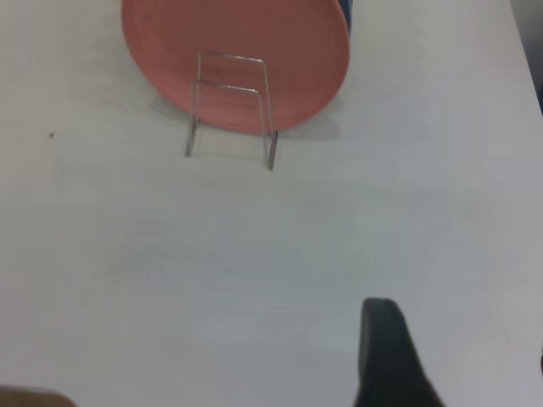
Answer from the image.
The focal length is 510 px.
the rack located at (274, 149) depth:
52.1 cm
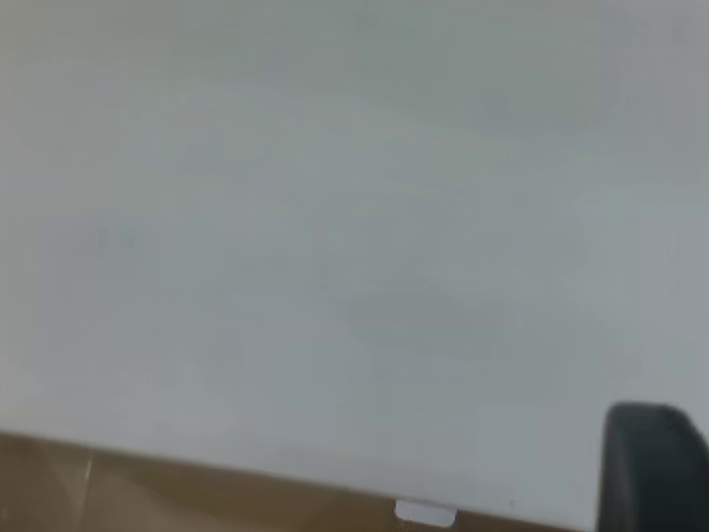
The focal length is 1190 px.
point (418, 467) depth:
39.5 cm
